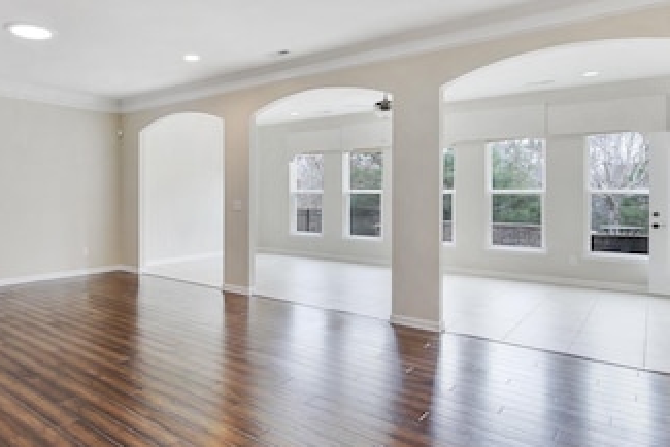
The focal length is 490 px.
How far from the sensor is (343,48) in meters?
5.05

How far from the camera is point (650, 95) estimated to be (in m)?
7.16

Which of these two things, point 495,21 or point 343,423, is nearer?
point 343,423

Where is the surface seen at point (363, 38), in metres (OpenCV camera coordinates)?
(0.20, -1.78, 4.79)

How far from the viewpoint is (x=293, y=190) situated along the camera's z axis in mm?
10036

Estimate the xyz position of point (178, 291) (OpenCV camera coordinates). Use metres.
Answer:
(-2.04, 0.87, 5.96)

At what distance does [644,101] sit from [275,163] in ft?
19.1

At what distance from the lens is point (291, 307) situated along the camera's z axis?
543cm

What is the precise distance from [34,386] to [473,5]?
167 inches

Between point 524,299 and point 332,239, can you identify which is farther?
point 332,239

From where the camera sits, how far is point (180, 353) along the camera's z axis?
368 cm

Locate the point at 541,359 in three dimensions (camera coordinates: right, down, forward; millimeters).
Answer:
(1461, 1021, 4203)

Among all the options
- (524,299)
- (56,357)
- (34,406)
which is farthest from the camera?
(524,299)

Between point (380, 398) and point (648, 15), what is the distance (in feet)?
10.6

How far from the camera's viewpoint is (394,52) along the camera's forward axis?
16.0ft

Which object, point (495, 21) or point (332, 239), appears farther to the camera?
point (332, 239)

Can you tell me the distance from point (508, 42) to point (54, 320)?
477 centimetres

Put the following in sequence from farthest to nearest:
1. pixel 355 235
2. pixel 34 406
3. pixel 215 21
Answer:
1. pixel 355 235
2. pixel 215 21
3. pixel 34 406

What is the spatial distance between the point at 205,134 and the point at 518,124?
514 cm

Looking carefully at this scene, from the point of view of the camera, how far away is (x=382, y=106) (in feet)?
18.7

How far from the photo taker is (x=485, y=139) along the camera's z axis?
806 centimetres

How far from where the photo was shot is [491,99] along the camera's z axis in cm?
804

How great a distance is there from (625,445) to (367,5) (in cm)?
323
